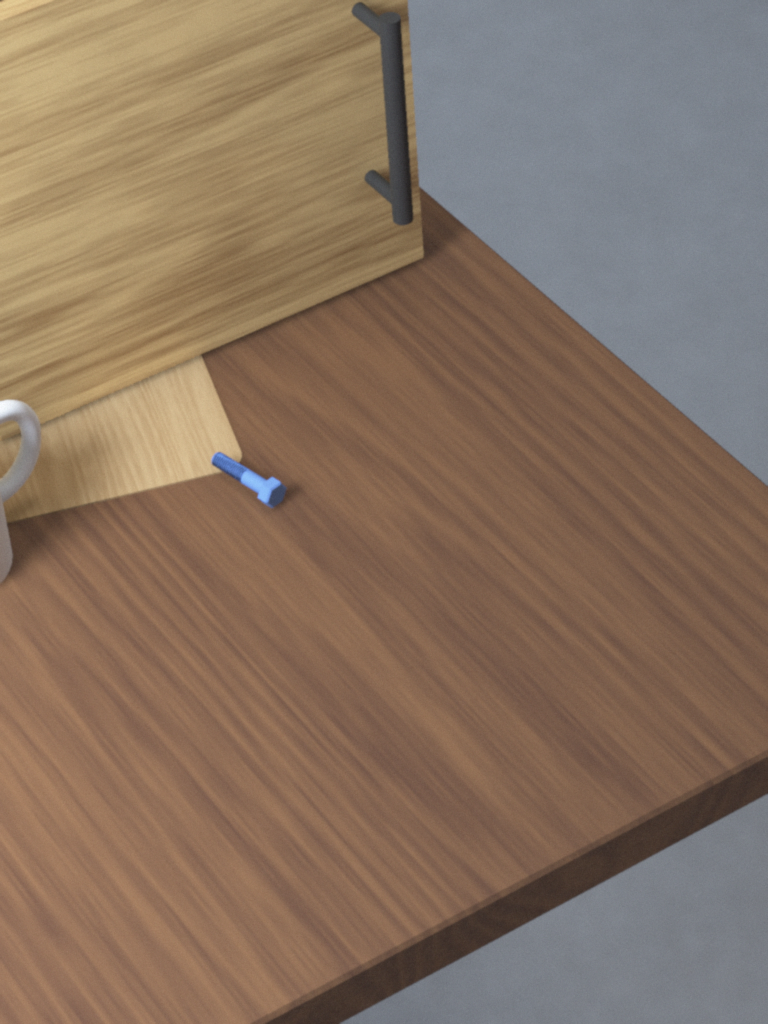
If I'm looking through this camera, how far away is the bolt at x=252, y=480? Close to 1.49 m.
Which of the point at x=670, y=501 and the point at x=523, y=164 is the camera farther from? The point at x=523, y=164 is the more distant one.
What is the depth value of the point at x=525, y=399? 1.54 m from the camera.
